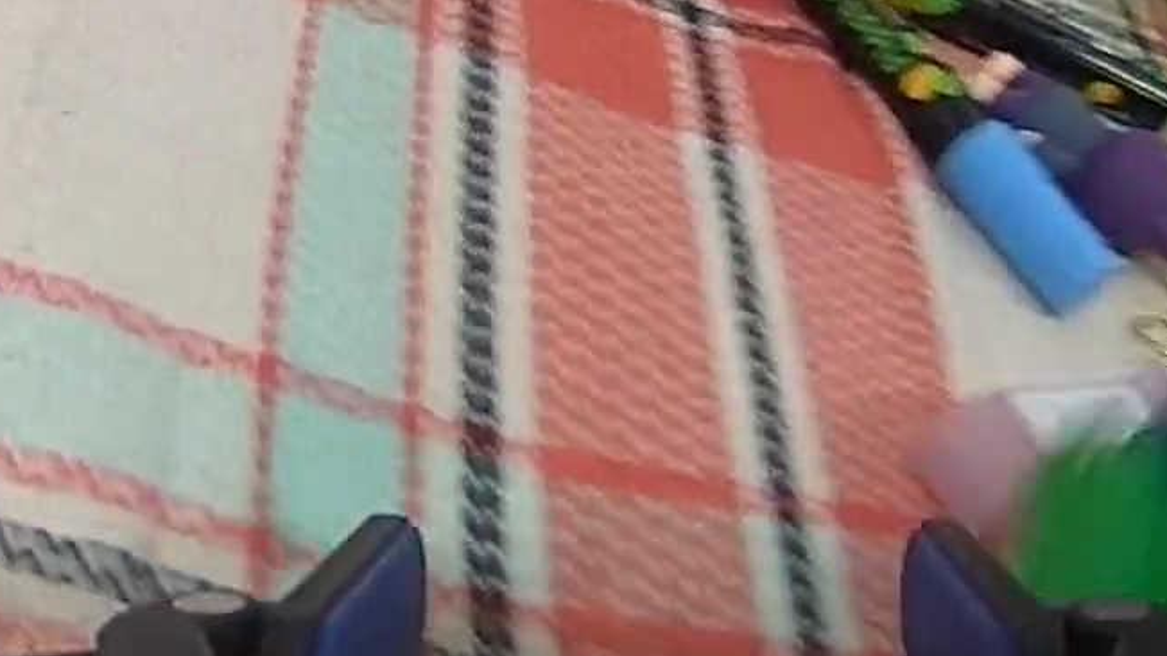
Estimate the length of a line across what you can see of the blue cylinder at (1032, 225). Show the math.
Physical size ≈ 4.3 cm
Opposite edges: (959, 133), (1091, 298)
Size in the image = sqrt((1091 - 959)^2 + (298 - 133)^2) = 211 px
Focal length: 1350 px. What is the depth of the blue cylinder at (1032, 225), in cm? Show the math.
Depth = focal length * physical size / size in the image = 1350 * 4.3 / 211 = 27.5 cm
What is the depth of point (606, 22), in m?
0.266
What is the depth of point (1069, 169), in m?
0.284
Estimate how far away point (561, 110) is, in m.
0.243
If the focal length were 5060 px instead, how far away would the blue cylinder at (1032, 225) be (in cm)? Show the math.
Depth = focal length * physical size / size in the image = 5060 * 4.3 / 211 = 103.1 cm
